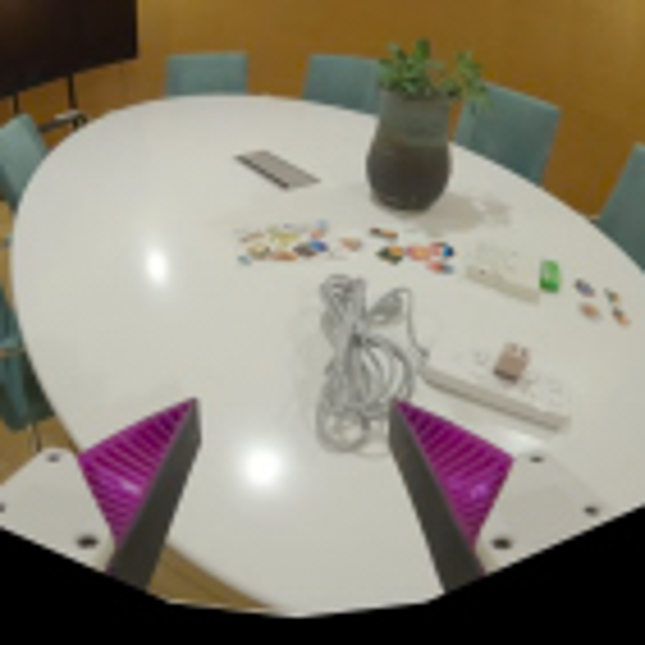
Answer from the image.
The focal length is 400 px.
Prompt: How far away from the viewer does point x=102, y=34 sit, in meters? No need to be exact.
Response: 1.94

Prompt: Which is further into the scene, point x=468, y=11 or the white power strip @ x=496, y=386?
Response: point x=468, y=11

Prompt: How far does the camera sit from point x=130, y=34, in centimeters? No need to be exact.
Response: 214

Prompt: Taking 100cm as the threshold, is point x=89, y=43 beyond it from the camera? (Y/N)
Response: Y

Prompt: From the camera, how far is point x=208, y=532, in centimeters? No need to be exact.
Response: 37

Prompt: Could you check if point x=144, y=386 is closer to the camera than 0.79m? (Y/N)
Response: Y

